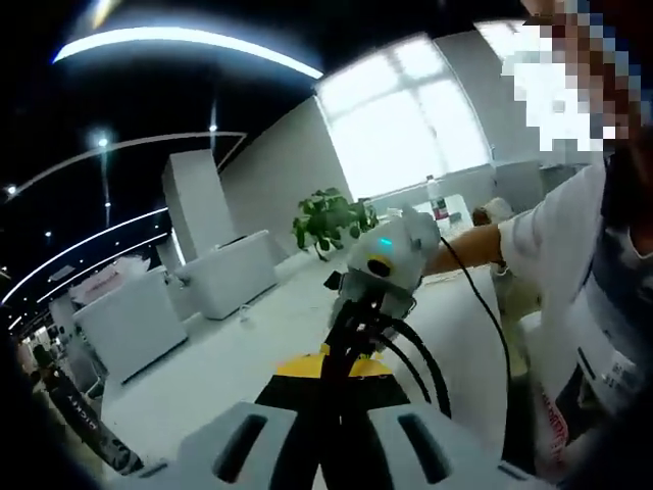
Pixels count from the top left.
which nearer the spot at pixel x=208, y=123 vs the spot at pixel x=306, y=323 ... the spot at pixel x=306, y=323
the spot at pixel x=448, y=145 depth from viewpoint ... 6.2 feet
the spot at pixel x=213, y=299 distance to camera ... 2.2 feet
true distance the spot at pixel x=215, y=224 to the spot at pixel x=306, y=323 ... 9.3 feet
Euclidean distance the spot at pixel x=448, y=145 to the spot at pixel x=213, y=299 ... 8.1 feet
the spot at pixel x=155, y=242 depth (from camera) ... 13.2 feet
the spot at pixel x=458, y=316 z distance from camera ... 1.0 feet
